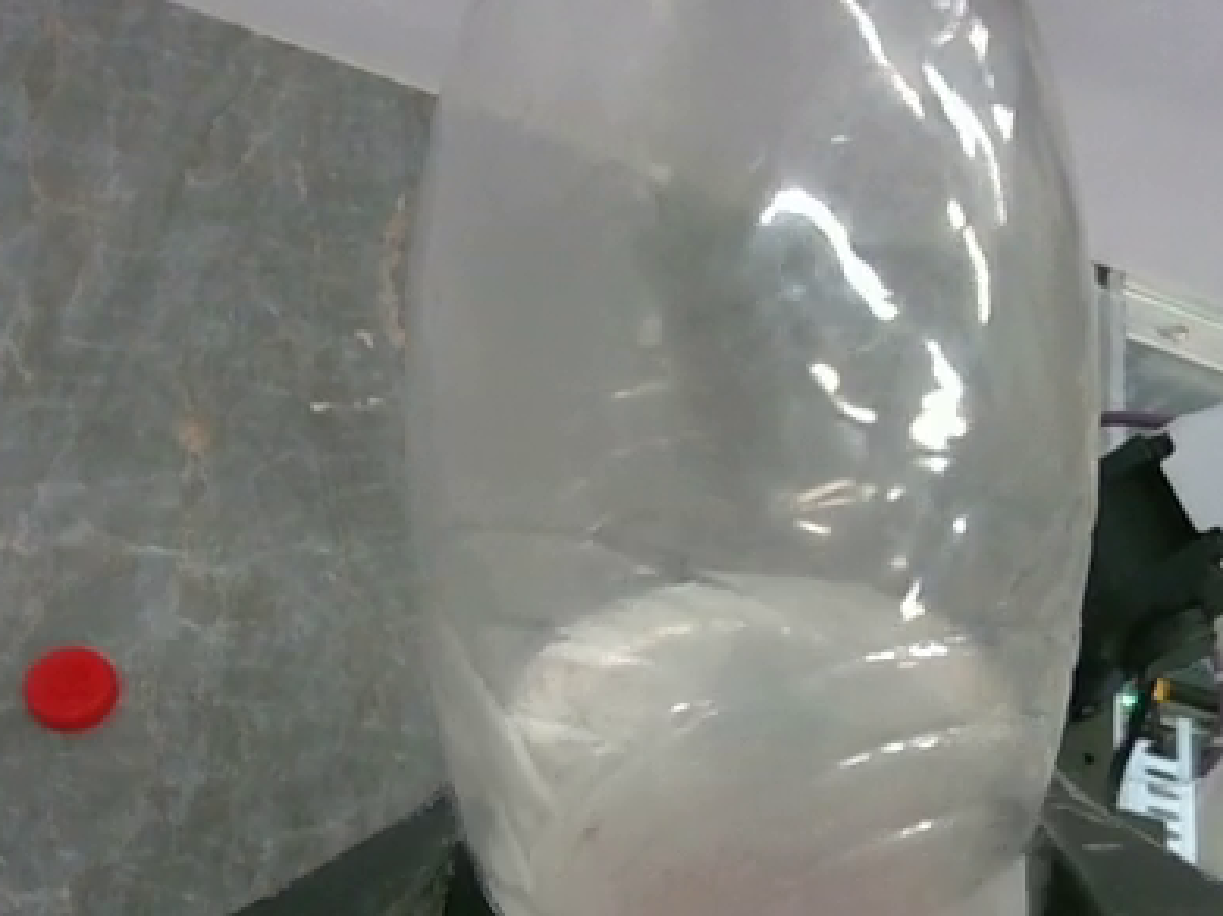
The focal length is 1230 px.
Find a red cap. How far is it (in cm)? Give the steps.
Location: (70, 685)
Opposite edges: (72, 647), (72, 729)
Apparent size = 729 - 647 = 82 px
Actual size ≈ 3.2 cm
Depth = focal length * actual size / apparent size = 1230 * 3.2 / 82 = 48.0 cm
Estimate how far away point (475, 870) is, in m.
0.10
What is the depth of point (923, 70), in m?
0.09
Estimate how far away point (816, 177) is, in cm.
8.8
